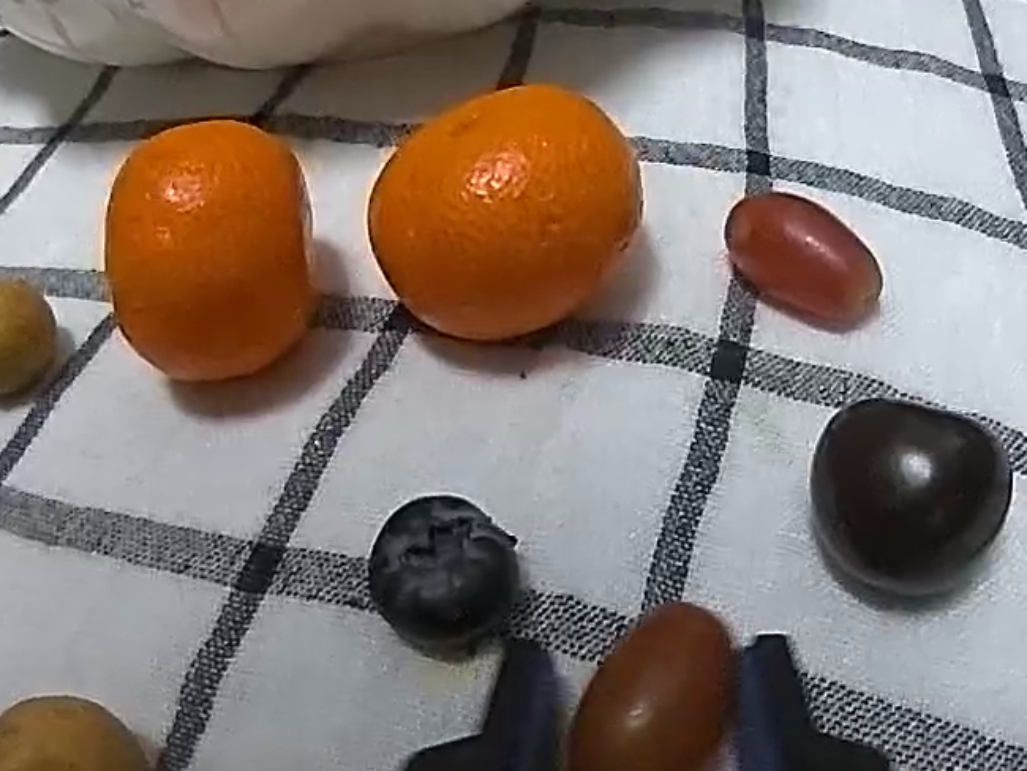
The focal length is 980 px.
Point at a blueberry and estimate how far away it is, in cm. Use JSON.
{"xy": [444, 572], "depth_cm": 12.8}
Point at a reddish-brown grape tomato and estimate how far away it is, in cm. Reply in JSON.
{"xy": [654, 710], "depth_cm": 11.1}
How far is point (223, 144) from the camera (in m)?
0.15
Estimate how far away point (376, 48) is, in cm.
21.7
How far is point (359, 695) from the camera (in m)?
0.13
